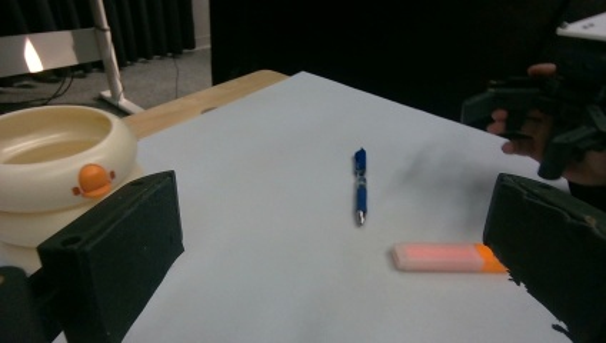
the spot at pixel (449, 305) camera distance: 0.256m
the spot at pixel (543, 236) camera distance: 0.069m
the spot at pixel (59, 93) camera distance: 1.743m
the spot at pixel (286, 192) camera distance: 0.345m
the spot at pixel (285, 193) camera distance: 0.343m
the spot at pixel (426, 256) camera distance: 0.279m
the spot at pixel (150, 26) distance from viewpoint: 2.241m
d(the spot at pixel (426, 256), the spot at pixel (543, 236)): 0.226m
